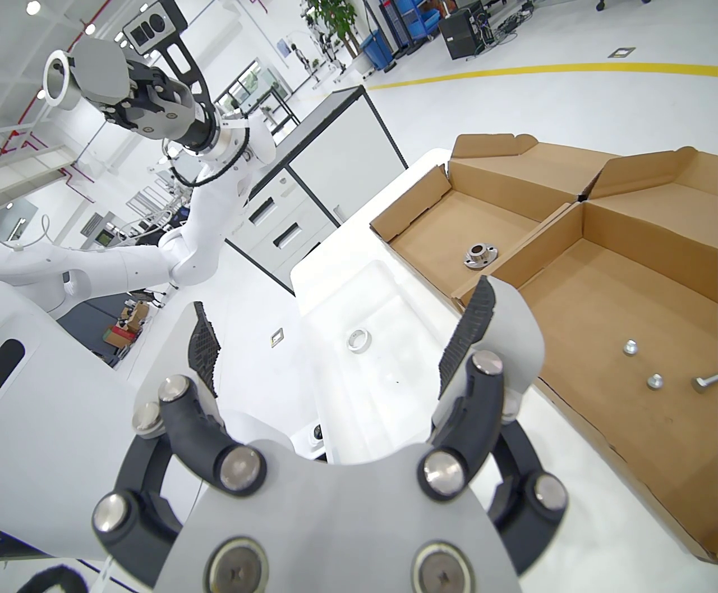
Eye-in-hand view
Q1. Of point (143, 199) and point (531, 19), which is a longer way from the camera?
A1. point (143, 199)

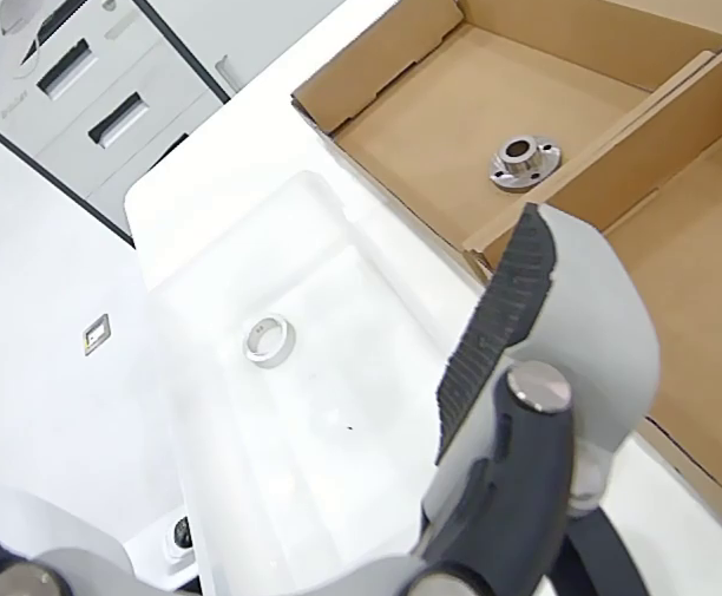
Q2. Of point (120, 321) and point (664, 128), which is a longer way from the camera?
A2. point (120, 321)

